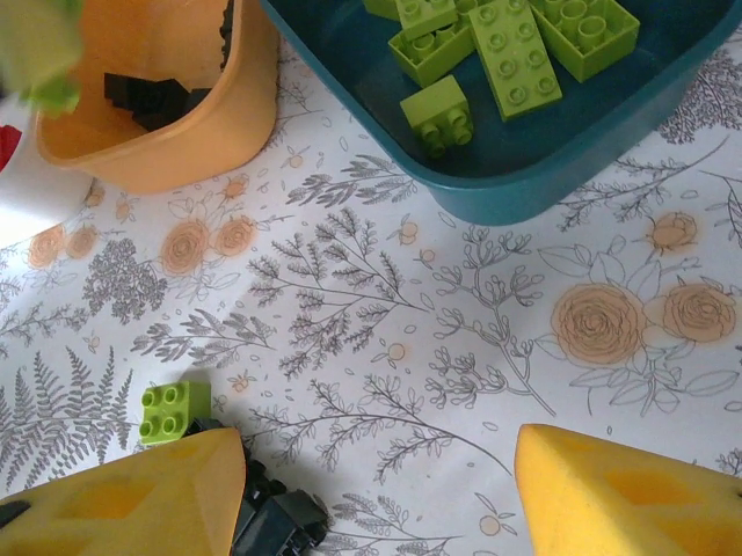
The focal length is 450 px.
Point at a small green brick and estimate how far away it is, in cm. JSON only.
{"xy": [175, 410], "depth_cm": 24.9}
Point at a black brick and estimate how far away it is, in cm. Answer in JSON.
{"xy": [273, 522], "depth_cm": 19.8}
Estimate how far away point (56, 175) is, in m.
0.332
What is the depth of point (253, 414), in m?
0.253
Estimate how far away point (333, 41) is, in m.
0.322
